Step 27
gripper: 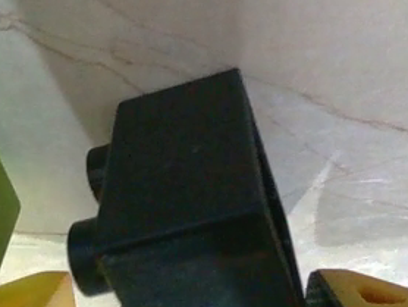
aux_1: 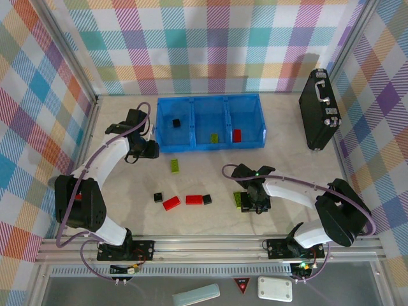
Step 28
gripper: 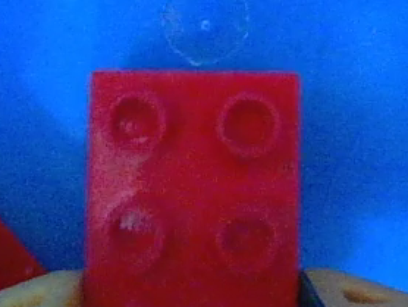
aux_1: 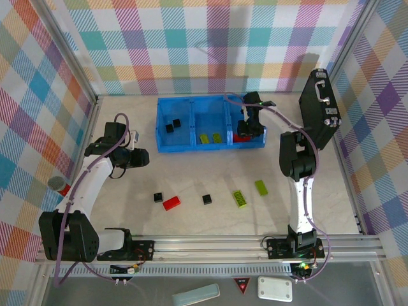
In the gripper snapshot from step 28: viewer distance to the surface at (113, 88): 8.5 centimeters
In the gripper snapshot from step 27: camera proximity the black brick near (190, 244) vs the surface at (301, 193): The black brick near (190, 244)
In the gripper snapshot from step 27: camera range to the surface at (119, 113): 8.4 centimeters
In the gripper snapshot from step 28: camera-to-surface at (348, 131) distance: 11.2 centimeters
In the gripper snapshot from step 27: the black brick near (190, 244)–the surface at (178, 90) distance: 2.9 centimeters
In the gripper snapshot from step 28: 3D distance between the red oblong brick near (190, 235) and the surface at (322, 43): 4.5 centimeters
